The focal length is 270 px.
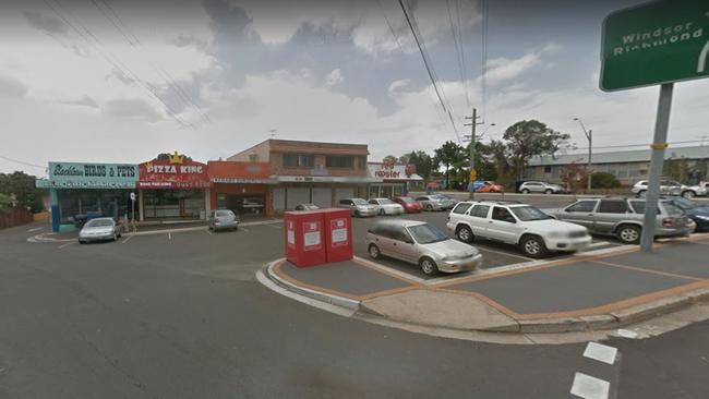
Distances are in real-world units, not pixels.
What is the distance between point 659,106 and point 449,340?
1057 centimetres

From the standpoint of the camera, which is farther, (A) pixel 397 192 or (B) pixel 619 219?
(A) pixel 397 192

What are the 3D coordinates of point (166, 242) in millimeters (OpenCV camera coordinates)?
(-9703, 2222, 13906)

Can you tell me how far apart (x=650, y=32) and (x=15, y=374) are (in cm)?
1548

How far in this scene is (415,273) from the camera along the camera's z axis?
7.46 m

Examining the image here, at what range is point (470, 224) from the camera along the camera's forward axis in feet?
34.5

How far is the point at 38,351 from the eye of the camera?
3809 mm

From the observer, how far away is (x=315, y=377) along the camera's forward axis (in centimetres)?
321

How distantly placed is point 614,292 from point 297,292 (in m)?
6.66

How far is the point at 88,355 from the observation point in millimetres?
3678

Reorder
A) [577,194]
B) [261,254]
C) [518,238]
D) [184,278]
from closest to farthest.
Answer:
[184,278], [518,238], [261,254], [577,194]

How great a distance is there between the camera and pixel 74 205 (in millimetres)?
20891

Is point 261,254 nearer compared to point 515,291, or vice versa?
point 515,291

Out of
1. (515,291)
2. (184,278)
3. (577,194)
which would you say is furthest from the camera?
(577,194)

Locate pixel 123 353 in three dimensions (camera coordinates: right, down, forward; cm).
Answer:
(-319, 213, 373)

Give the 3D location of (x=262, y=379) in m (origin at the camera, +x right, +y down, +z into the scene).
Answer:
(-1.08, 2.12, 3.17)

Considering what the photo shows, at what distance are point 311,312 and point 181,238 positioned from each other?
1348 cm

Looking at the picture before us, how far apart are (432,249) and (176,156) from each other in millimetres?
21841

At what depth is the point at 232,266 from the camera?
8.77 metres

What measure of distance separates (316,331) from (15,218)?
39328mm

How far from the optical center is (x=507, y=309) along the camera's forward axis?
4.81 meters

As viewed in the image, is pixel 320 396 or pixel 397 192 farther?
pixel 397 192

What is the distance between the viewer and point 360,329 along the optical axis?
14.5ft
